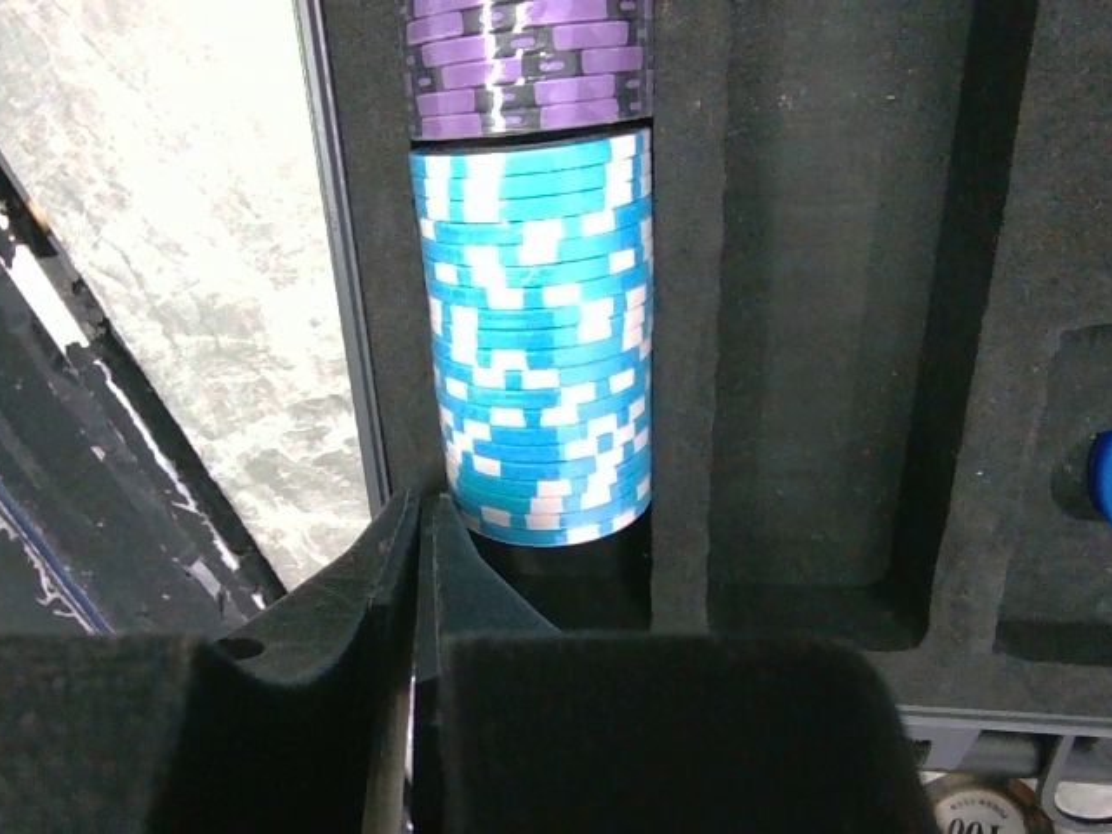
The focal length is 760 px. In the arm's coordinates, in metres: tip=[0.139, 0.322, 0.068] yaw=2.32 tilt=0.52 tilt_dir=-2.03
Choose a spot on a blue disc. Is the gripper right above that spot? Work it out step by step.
Blue disc: pixel (567, 155)
Spot straight below the gripper: (473, 401)
Error right in the image ~ 0.026 m
Error up in the image ~ 0.067 m
Image right, in the arm's axes = (cos(yaw), sin(yaw)) = (cos(2.32), sin(2.32)) = (-0.681, 0.732)
Image up, in the arm's axes = (-sin(yaw), cos(yaw)) = (-0.732, -0.681)
Move = error right * image right + error up * image up = 0.026 * (-0.681, 0.732) + 0.067 * (-0.732, -0.681) = (-0.067, -0.027) m
Target = tip + move = (0.139, 0.322) + (-0.067, -0.027) = (0.072, 0.295) m
Distance to move = sqrt((-0.067)**2 + (-0.027)**2) = 0.072 m
Lined up (within 0.02 m)? 0.072 >= 0.02, so no
